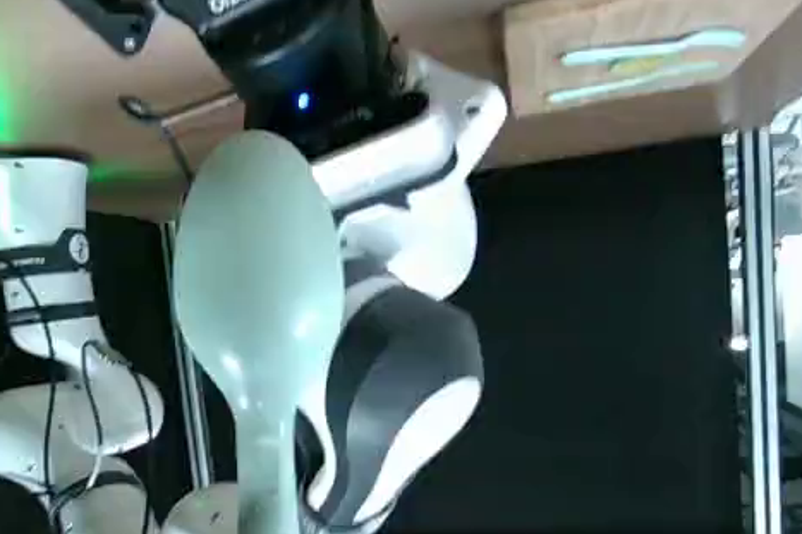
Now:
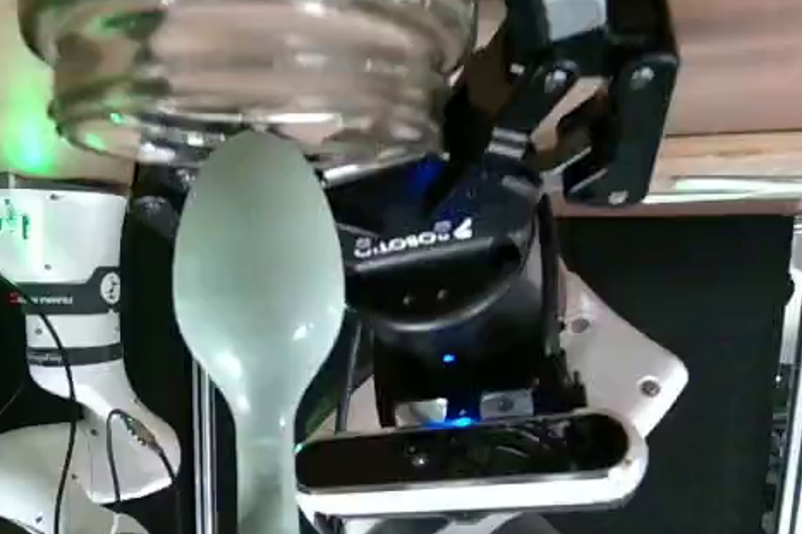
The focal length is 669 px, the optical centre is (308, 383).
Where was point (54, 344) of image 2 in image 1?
[31, 303]
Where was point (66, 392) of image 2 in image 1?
[46, 352]
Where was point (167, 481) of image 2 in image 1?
[150, 434]
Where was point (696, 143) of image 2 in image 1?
[558, 0]
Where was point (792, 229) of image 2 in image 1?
[721, 157]
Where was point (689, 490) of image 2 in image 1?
[664, 411]
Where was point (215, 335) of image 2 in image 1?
moved
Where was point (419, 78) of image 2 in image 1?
out of view
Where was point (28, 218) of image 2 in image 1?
out of view
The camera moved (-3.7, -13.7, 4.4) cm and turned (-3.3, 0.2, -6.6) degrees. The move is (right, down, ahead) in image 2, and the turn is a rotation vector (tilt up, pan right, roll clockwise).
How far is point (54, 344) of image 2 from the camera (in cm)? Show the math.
Same point in image 1: (31, 303)
Lens distortion: small
Corrected for the turn = (31, 303) rotated by (3.3, -0.2, 6.6) degrees = (39, 232)
Disparity in y = 232 − 344 = -112 px
Pixels from centre = 232 − 383 = -151 px
Depth = (focal length × move down − pixels from centre × move ahead) / disparity = (669 × (-13.7) − (-151) × 4.4) / (-112) = (-9165.3 − (-664.4)) / (-112) = -8500.9 / (-112) = 75.9 cm
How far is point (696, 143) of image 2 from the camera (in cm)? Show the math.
Same point in image 1: (558, 0)
Lens distortion: small
Corrected for the turn = (558, 0) rotated by (3.3, -0.2, 6.6) degrees = (610, -20)
Disparity in y = -20 − 143 = -163 px
Pixels from centre = -20 − 383 = -403 px
Depth = (focal length × move down − pixels from centre × move ahead) / disparity = (669 × (-13.7) − (-403) × 4.4) / (-163) = (-9165.3 − (-1773.2)) / (-163) = -7392.1 / (-163) = 45.4 cm
